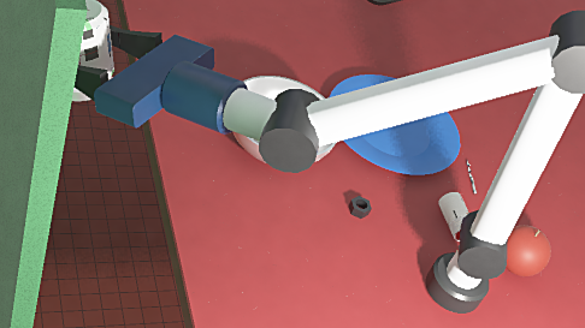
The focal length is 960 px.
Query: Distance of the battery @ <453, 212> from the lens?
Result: ~129 centimeters
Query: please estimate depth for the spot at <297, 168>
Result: ~96 centimeters
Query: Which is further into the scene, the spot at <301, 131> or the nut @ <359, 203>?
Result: the nut @ <359, 203>
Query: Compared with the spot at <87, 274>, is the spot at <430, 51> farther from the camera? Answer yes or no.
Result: no
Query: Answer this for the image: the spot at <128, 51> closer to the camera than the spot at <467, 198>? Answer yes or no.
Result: yes
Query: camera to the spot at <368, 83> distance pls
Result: ~146 centimeters
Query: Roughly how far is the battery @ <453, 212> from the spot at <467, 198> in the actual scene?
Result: ~8 centimeters
